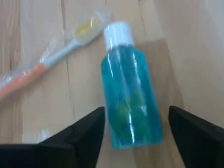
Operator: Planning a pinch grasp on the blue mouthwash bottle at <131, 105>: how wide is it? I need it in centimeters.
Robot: 3.3 centimeters
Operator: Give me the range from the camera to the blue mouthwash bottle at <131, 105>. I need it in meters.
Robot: 0.095 meters
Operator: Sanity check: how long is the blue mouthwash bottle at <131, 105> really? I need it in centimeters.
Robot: 9.0 centimeters
